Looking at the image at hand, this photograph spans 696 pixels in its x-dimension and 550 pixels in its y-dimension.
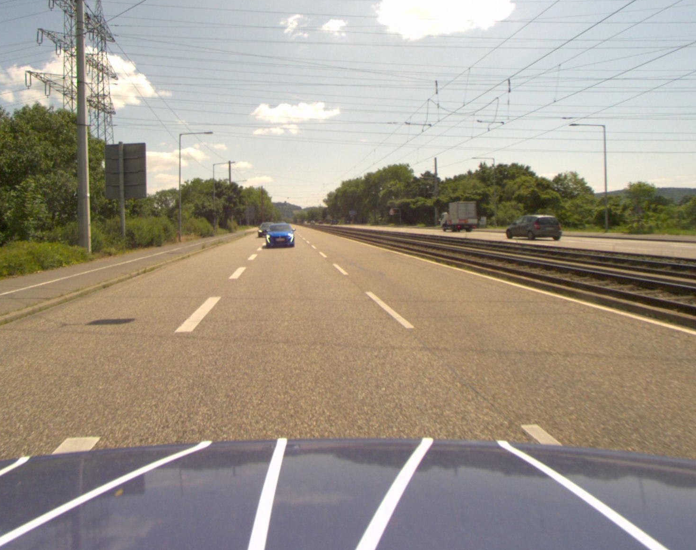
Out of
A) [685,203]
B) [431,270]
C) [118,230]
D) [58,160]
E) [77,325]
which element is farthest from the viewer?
[685,203]

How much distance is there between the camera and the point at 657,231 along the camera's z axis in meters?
32.5

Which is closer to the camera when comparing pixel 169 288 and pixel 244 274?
pixel 169 288

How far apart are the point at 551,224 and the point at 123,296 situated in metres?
24.1

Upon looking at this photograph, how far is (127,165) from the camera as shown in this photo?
21.3 m

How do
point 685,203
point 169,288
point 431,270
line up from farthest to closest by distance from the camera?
1. point 685,203
2. point 431,270
3. point 169,288

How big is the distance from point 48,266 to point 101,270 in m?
1.73

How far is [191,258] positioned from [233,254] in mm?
2240

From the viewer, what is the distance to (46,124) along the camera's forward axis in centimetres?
2358

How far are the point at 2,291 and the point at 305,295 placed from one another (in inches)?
299

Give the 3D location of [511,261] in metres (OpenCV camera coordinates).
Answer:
(5.28, -0.53, 15.45)

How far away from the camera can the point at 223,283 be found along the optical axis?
1188 centimetres

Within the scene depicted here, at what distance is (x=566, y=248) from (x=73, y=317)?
2048cm

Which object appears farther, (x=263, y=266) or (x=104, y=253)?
(x=104, y=253)

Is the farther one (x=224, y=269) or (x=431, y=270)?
(x=224, y=269)

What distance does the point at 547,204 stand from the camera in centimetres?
4681

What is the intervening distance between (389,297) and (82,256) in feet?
42.4

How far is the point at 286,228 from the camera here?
2848cm

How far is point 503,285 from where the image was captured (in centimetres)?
1043

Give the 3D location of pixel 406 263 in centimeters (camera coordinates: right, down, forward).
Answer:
(187, -45, 1533)

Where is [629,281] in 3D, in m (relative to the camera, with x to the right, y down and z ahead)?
(6.46, 0.05, 11.38)

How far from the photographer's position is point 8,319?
22.8ft

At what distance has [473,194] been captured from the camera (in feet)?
188
